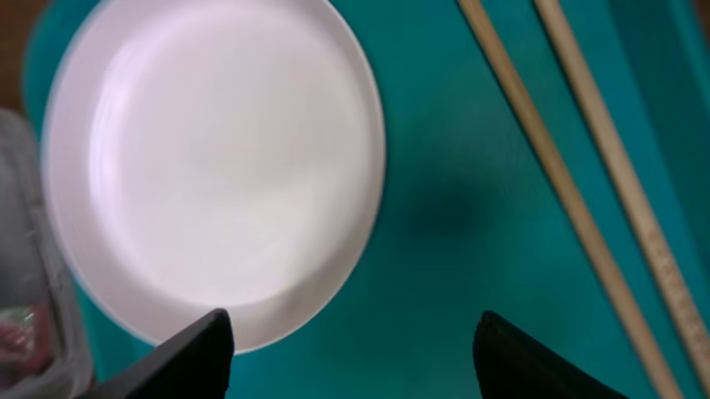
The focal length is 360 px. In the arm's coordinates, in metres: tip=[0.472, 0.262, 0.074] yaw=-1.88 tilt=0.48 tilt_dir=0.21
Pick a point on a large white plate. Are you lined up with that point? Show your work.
Large white plate: pixel (215, 134)
Spot straight below the gripper: (392, 271)
Gap right in the image ≈ -0.090 m
Gap up in the image ≈ 0.066 m
Image right, in the arm's axes = (cos(yaw), sin(yaw)) = (cos(-1.88), sin(-1.88)) = (-0.304, -0.953)
Image up, in the arm's axes = (-sin(yaw), cos(yaw)) = (0.953, -0.304)
Move = gap right * image right + gap up * image up = -0.090 * (-0.304, -0.953) + 0.066 * (0.953, -0.304) = (0.090, 0.066) m
Target = tip + move = (0.472, 0.262) + (0.090, 0.066) = (0.562, 0.328) m
Distance to move = sqrt(0.090^2 + 0.066^2) = 0.112 m
Lined up (within 0.02 m)? 0.112 >= 0.02, so no
